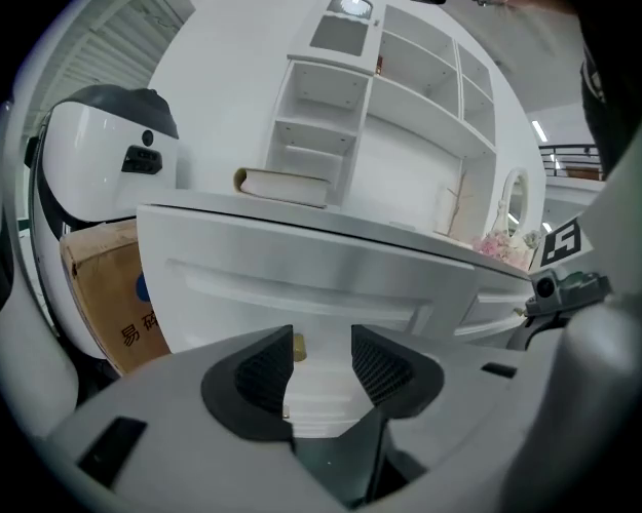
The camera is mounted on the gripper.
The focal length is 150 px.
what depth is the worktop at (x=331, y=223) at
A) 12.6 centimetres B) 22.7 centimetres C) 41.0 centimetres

A) 12.6 centimetres

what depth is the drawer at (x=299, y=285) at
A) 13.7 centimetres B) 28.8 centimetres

A) 13.7 centimetres

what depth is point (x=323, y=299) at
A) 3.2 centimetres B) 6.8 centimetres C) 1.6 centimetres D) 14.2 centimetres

D) 14.2 centimetres

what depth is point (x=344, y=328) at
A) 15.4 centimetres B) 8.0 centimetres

A) 15.4 centimetres

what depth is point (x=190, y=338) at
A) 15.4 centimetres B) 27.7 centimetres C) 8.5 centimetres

A) 15.4 centimetres

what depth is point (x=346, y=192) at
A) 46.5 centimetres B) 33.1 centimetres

A) 46.5 centimetres

